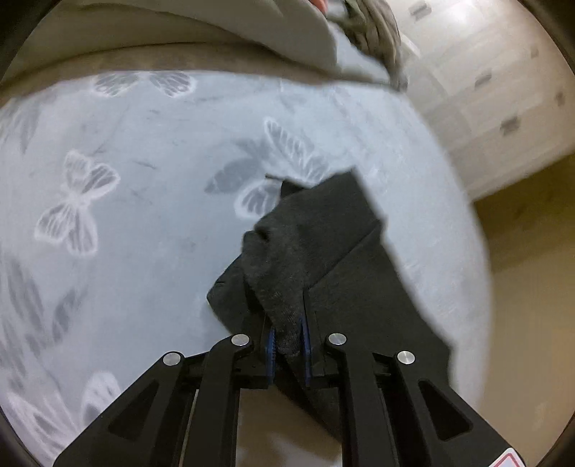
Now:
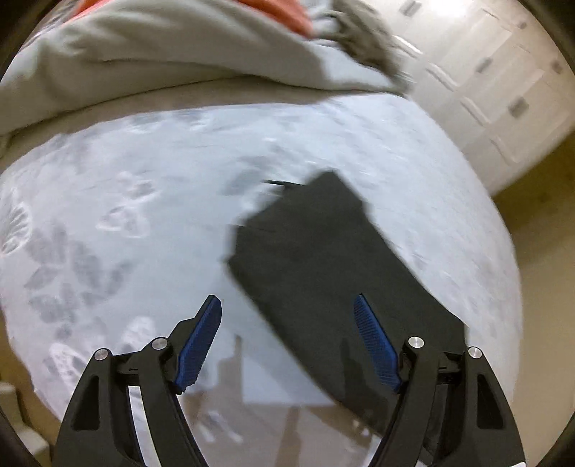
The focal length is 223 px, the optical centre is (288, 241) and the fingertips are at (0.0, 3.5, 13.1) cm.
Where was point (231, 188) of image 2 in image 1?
[218, 183]
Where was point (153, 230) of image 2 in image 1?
[108, 244]
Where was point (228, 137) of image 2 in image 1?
[217, 111]
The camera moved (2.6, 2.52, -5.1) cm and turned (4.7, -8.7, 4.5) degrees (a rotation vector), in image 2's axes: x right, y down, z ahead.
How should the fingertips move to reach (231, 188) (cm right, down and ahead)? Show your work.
Same point in image 1: (218, 183)
Lens distortion: small
Corrected for the turn = (218, 183) rotated by (-4.7, 8.7, -4.5) degrees = (251, 208)
Shift in x = 251 - 231 = 20 px
Pixels from centre = 251 - 288 = -37 px
Depth = (focal length * move right - pixels from centre * move ahead) / shift = (223 * 2.6 - (-37) * (-5.1)) / 20 = (579.8 - 188.7) / 20 = 391.1 / 20 = 19.6 cm
Right of the camera: about -5.3 cm
Down from the camera: about -4.9 cm
Offset = (right, down, depth) - fingertips = (-5.3, -4.9, 19.6) - (0.0, 3.5, 13.1) = (-5.3, -8.4, 6.5) cm
If I closed now, would that point be between the fingertips? no
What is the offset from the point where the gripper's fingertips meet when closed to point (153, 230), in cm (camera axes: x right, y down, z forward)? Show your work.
Same point in image 1: (108, 244)
Lens distortion: too large to triangulate
Depth by eye: about 15.4 cm
Right of the camera: about -10.7 cm
Down from the camera: about -0.9 cm
Offset = (right, down, depth) - fingertips = (-10.7, -0.9, 15.4) - (0.0, 3.5, 13.1) = (-10.7, -4.4, 2.3) cm
If I closed now, would that point be between the fingertips? no
